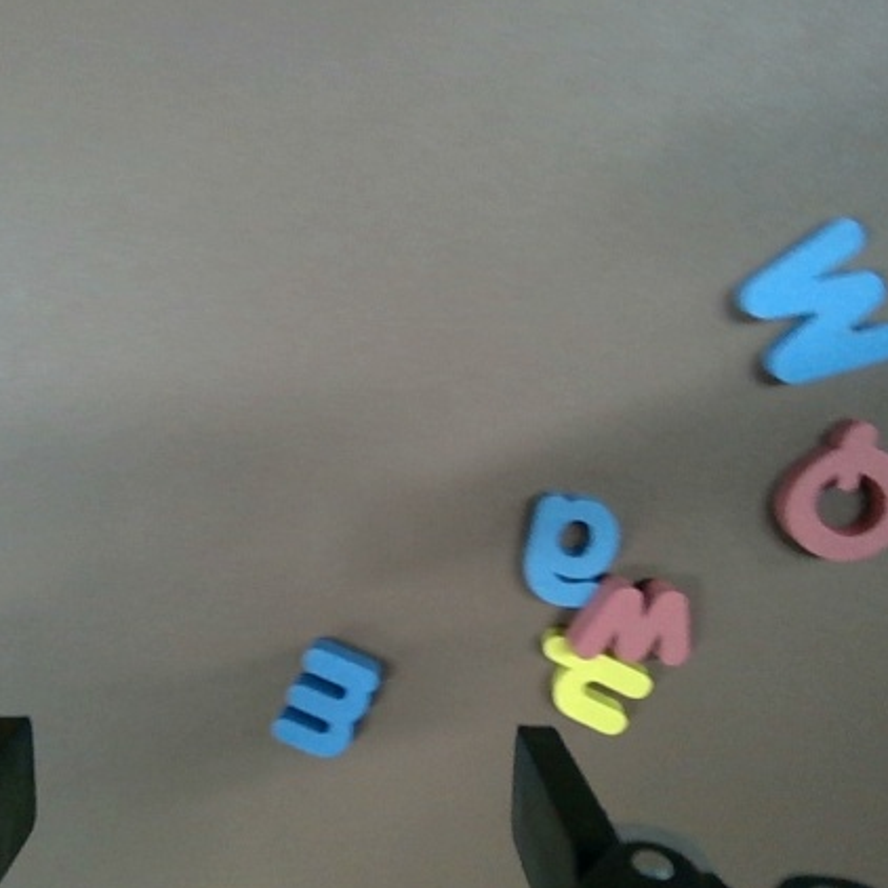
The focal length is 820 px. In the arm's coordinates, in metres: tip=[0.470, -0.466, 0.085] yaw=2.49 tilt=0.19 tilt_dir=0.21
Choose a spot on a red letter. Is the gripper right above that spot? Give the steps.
Red letter: pixel (632, 623)
Going straight down, the gripper lands at: (331, 585)
Error right in the picture ≈ 0.088 m
Error up in the picture ≈ -0.003 m
Picture right, in the arm's axes = (cos(yaw), sin(yaw)) = (cos(2.49), sin(2.49)) = (-0.795, 0.606)
Picture up, in the arm's axes = (-sin(yaw), cos(yaw)) = (-0.606, -0.795)
Move = error right * picture right + error up * picture up = 0.088 * (-0.795, 0.606) + (-0.003) * (-0.606, -0.795) = (-0.068, 0.056) m
New position = tip + move = (0.470, -0.466) + (-0.068, 0.056) = (0.402, -0.410) m
Length of the move = sqrt((-0.068)^2 + 0.056^2) = 0.088 m
Lined up (within 0.02 m)? 0.088 >= 0.02, so no
